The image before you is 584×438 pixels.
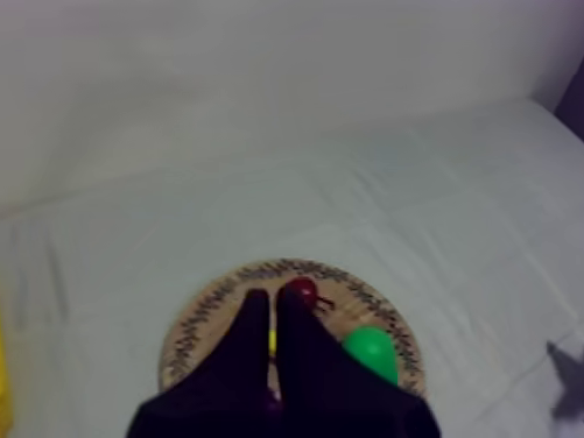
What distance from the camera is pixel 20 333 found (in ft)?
1.616

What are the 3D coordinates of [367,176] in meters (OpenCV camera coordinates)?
(0.139, -0.078, 0.816)

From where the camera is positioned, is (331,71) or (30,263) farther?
(331,71)

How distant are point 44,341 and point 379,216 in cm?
55.3

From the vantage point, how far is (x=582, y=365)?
2.015 ft

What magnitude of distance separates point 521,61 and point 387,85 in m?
0.497

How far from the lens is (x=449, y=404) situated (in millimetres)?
543

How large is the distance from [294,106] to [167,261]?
354 mm

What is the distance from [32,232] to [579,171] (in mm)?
1259

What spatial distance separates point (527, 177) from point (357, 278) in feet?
1.888

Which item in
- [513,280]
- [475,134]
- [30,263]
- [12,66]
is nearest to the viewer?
[12,66]

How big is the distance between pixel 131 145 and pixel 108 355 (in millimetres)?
326

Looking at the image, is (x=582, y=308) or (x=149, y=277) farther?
(x=582, y=308)

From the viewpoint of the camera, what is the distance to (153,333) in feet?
1.770

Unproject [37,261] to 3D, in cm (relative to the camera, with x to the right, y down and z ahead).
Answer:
(-36.0, 6.1, 56.7)

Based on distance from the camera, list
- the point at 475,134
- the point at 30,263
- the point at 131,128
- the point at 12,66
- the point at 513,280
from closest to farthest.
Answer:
1. the point at 12,66
2. the point at 30,263
3. the point at 131,128
4. the point at 513,280
5. the point at 475,134

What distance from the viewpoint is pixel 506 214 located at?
0.833m

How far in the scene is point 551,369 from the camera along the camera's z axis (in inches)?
23.68

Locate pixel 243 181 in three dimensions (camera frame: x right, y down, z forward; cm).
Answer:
(-8.1, -6.3, 74.6)

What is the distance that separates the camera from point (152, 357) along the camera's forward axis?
51.8 centimetres

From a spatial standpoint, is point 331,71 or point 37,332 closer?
point 37,332

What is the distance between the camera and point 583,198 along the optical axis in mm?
949

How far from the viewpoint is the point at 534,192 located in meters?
0.909
